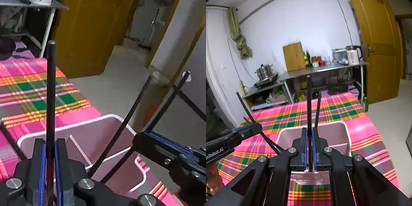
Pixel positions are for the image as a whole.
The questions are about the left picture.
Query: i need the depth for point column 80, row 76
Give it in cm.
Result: around 202.7 cm
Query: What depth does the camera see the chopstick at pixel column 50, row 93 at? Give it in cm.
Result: around 10.0 cm
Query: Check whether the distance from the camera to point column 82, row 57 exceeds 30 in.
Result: yes
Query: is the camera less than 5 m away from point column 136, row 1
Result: yes
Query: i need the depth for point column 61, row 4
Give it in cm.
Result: around 125.0 cm
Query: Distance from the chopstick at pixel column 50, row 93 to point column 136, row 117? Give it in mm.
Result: around 1823 mm
